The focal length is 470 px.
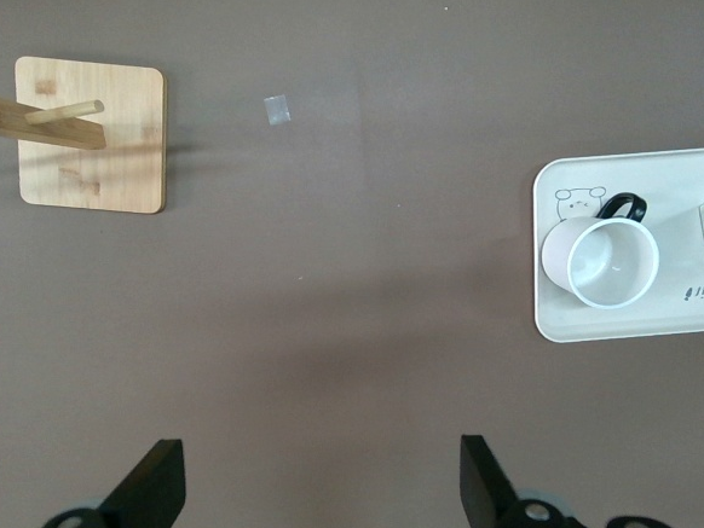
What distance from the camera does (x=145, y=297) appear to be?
564 millimetres

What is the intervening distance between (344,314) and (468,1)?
380mm

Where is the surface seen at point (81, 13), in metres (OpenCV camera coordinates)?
(-0.295, -0.274, 0.514)

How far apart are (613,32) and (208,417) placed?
658 mm

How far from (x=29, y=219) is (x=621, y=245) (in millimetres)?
692

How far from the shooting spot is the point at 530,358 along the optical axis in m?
0.58

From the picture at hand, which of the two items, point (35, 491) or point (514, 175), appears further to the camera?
point (35, 491)

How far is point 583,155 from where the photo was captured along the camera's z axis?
54.1 cm

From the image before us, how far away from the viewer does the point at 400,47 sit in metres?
0.52

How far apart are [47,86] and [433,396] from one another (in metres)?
0.57

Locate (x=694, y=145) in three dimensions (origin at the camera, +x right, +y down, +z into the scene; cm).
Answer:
(39.8, -13.8, 53.9)

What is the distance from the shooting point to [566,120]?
0.53 meters

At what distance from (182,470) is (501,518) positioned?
10.0 centimetres

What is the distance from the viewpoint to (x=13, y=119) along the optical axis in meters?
0.38

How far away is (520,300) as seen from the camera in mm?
567

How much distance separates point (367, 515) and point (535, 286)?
36.8cm

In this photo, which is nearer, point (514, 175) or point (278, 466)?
point (514, 175)

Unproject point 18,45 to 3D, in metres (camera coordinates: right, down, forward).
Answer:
(-0.367, -0.241, 0.518)

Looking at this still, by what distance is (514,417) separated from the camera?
0.59 metres

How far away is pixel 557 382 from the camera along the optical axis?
58.3 centimetres
